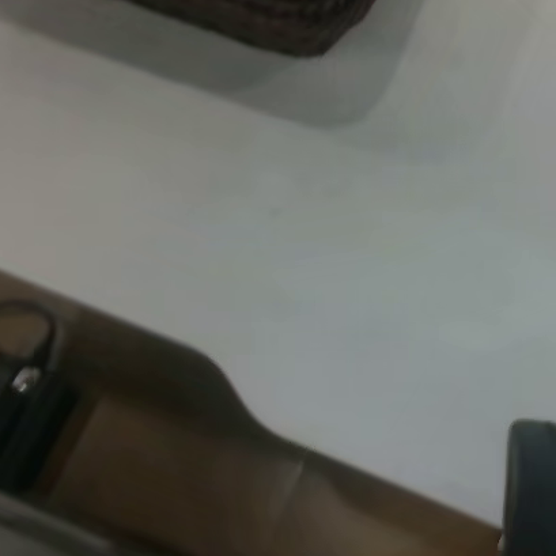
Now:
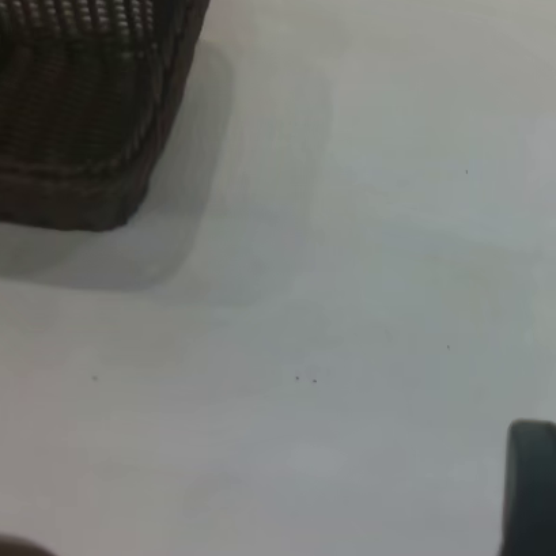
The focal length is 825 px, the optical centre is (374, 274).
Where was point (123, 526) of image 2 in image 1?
[282, 356]
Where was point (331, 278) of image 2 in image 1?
[522, 151]
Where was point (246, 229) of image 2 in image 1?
[445, 80]
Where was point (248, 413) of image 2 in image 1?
[412, 276]
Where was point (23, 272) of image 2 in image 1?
[222, 87]
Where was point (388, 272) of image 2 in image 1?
out of view
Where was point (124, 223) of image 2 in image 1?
[323, 52]
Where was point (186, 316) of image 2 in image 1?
[370, 164]
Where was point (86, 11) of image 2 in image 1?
out of view
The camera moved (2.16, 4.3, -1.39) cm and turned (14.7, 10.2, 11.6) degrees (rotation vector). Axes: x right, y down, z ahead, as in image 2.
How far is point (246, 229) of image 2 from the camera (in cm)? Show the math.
Same point in image 1: (445, 80)
Lens distortion: small
Without the rotation = (445, 80) rotated by (-14.7, -10.2, -11.6) degrees = (280, 299)
Parallax in y = 299 - 229 = 70 px
Pixels from centre = 299 - 274 = 25 px
Depth = (focal length * move down - pixels from centre * move ahead) / parallax = (825 * 4.3 - 25 * (-1.39)) / 70 = (3547.5 - (-34.75)) / 70 = 3582.25 / 70 = 51.2 cm
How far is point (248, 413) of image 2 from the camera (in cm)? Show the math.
Same point in image 1: (412, 276)
Lens distortion: small
Without the rotation = (412, 276) rotated by (-14.7, -10.2, -11.6) degrees = (285, 500)
Parallax in y = 500 - 413 = 87 px
Pixels from centre = 500 - 274 = 226 px
Depth = (focal length * move down - pixels from centre * move ahead) / parallax = (825 * 4.3 - 226 * (-1.39)) / 87 = (3547.5 - (-314.14)) / 87 = 3861.64 / 87 = 44.4 cm
